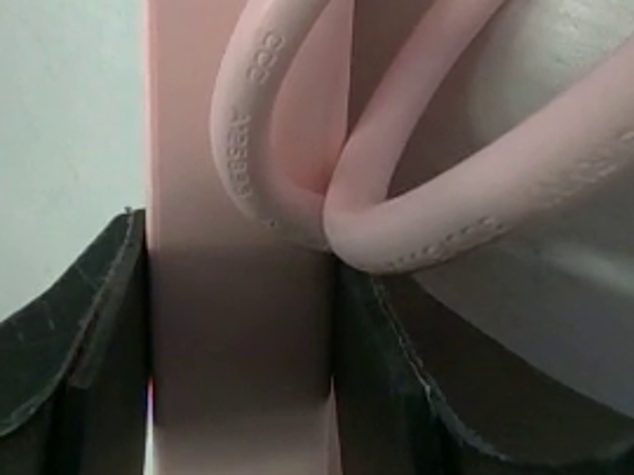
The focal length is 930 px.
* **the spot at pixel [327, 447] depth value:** 14.4 cm
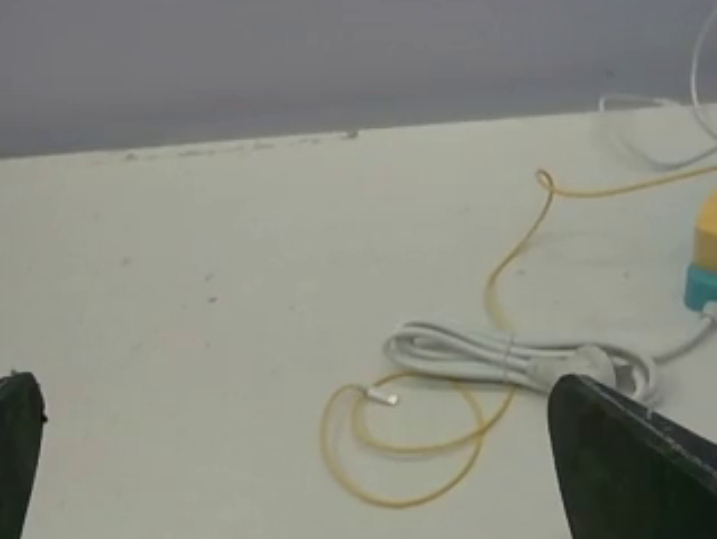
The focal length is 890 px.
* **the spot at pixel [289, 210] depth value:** 78.1 cm
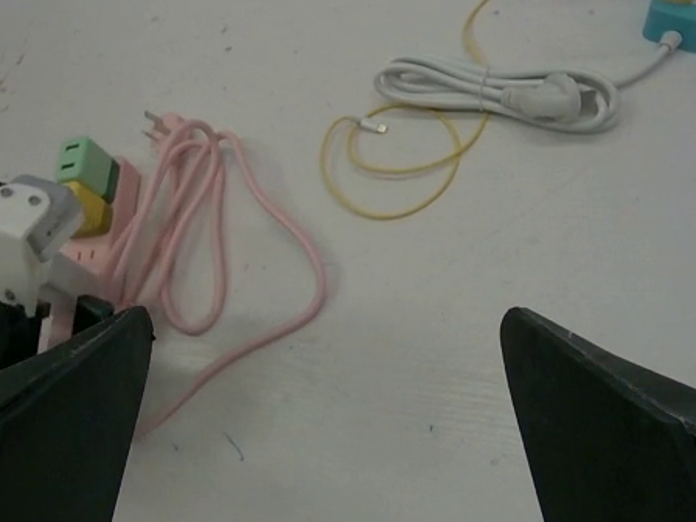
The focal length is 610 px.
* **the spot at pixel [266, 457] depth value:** 41.2 cm
